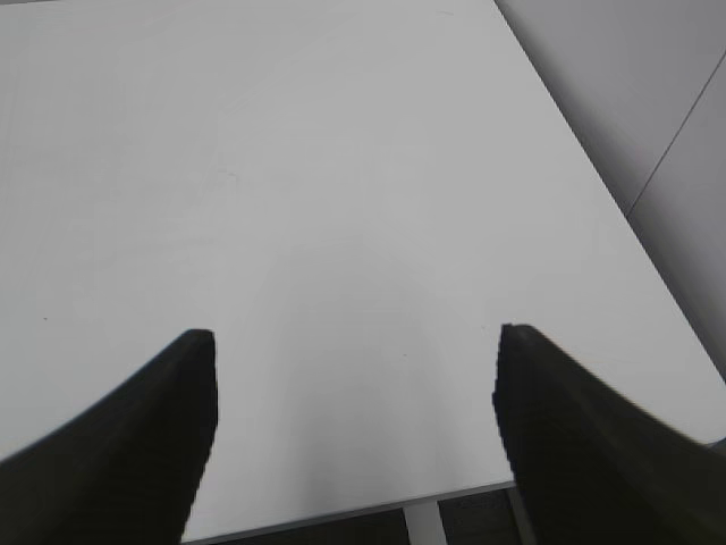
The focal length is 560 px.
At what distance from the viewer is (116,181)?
0.444 metres

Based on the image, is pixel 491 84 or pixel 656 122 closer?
pixel 656 122

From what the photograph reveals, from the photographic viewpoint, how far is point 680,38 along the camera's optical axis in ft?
1.267

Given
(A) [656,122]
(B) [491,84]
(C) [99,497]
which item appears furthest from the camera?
(B) [491,84]

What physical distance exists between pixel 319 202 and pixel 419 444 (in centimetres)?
20.1

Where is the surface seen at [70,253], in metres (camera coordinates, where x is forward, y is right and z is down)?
(0.400, -0.210, 0.001)

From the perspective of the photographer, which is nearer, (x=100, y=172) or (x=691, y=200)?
(x=691, y=200)

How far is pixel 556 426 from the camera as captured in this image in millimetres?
91

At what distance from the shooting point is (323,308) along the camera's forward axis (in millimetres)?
384

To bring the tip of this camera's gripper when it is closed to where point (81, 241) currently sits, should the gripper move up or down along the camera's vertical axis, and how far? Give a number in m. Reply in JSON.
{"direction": "up", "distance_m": 0.033}

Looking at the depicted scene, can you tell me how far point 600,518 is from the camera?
0.248ft

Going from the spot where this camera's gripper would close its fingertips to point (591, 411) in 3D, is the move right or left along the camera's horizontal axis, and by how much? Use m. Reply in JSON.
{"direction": "right", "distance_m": 0.035}

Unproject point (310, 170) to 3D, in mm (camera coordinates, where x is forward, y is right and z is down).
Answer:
(461, -46, -67)

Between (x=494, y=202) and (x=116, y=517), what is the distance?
406mm

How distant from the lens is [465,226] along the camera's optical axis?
432 millimetres

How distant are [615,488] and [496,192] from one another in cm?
39.9

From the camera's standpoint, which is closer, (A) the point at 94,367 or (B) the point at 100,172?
(A) the point at 94,367

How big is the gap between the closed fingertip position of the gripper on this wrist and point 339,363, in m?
0.244

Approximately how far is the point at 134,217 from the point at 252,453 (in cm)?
20.5

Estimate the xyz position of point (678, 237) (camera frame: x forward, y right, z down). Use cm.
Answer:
(41.7, 23.3, -1.1)

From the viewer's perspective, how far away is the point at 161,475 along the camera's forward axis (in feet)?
0.299

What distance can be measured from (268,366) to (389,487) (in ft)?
0.344

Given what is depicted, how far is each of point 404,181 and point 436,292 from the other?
110 mm

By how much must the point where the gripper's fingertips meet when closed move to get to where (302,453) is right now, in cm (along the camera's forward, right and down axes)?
(20.4, -3.6, 9.2)

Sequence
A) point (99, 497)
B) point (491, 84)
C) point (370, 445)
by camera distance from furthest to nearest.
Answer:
point (491, 84), point (370, 445), point (99, 497)

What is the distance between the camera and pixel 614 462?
0.236ft

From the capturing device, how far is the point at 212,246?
411 millimetres
